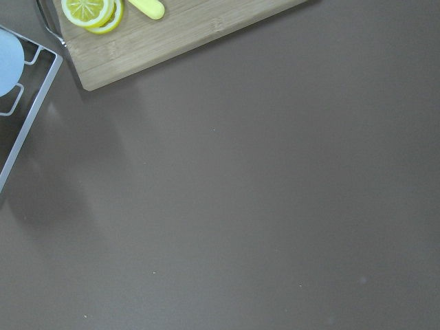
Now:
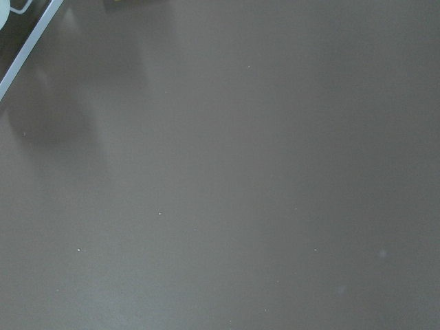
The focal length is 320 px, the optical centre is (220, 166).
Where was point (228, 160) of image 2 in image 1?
[208, 215]
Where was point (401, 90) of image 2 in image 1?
[352, 131]
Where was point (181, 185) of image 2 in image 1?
[169, 244]
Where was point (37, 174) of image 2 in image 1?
[40, 252]
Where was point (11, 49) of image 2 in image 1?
[5, 146]
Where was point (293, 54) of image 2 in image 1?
[251, 114]
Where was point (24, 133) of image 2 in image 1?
[24, 217]
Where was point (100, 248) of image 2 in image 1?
[105, 312]
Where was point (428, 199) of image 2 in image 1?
[395, 224]
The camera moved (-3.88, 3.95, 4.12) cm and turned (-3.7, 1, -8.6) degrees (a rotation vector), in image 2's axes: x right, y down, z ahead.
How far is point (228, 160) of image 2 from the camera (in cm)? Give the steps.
In image 1: (208, 215)
Lens distortion: small
With the camera's turn undone = (208, 215) rotated by (3.7, -1, 8.6) degrees = (197, 191)
Disparity in x = 197 − 228 = -31 px
Pixels from centre = 197 − 220 = -23 px
Depth = (focal length × move right − pixels from centre × move ahead) / disparity = (320 × (-3.88) − (-23) × 4.12) / (-31) = (-1241.6 − (-94.76)) / (-31) = -1146.84 / (-31) = 37.0 cm
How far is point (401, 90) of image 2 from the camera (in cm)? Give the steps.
In image 1: (352, 131)
Lens distortion: small
With the camera's turn undone = (352, 131) rotated by (3.7, -1, 8.6) degrees = (352, 130)
Disparity in x = 352 − 401 = -49 px
Pixels from centre = 352 − 220 = 132 px
Depth = (focal length × move right − pixels from centre × move ahead) / disparity = (320 × (-3.88) − 132 × 4.12) / (-49) = (-1241.6 − 543.84) / (-49) = -1785.44 / (-49) = 36.4 cm
